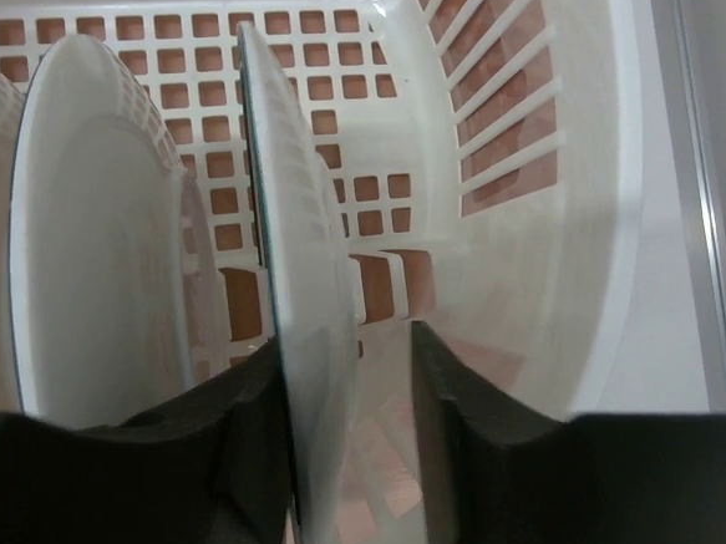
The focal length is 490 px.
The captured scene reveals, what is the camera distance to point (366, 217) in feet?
1.009

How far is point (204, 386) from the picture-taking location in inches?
3.67

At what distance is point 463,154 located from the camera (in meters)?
0.286

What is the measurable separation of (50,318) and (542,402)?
149 mm

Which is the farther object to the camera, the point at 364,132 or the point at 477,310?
the point at 364,132

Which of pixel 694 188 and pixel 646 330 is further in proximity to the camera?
pixel 694 188

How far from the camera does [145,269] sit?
5.46 inches

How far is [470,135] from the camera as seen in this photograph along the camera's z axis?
27.6 centimetres

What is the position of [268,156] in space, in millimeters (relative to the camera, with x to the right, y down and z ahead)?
(-21, -25, 107)

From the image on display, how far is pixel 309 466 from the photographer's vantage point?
0.366ft

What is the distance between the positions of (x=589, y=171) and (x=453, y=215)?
0.396ft

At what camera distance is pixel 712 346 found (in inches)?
14.32

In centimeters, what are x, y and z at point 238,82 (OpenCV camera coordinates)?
(-7.6, -11.6, 29.9)

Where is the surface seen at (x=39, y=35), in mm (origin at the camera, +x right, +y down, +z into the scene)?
(-188, -137, 286)

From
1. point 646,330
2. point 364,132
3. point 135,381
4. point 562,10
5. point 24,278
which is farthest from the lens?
point 646,330

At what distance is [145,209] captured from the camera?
0.145m

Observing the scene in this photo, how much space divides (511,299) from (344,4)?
21.8cm

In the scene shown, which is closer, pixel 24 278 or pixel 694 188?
pixel 24 278

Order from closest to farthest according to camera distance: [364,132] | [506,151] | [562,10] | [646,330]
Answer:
1. [562,10]
2. [506,151]
3. [364,132]
4. [646,330]

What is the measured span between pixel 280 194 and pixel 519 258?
5.63 inches

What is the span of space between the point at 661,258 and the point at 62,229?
36.9cm

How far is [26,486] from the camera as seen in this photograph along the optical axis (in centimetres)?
3.6

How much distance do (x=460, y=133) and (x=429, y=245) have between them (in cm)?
7.0
